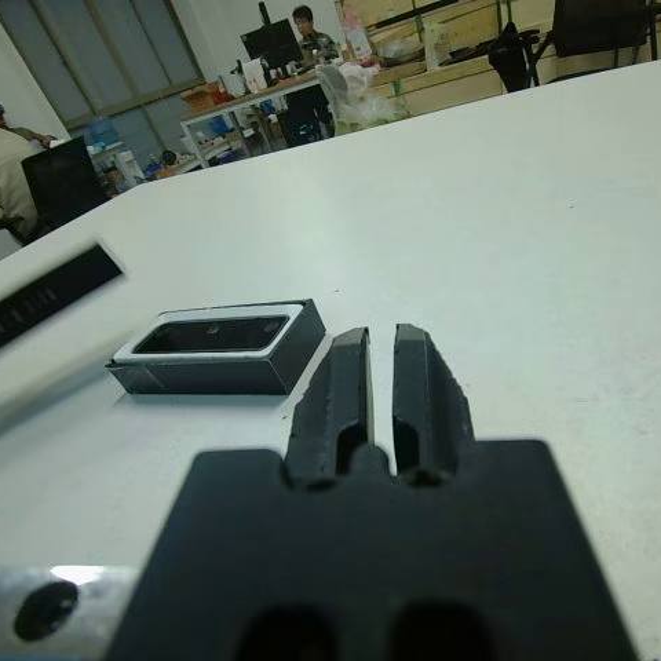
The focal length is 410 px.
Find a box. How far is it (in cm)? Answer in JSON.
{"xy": [240, 350], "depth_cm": 18.7}
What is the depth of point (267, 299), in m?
0.27
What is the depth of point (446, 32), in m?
2.50
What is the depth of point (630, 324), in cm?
16.4
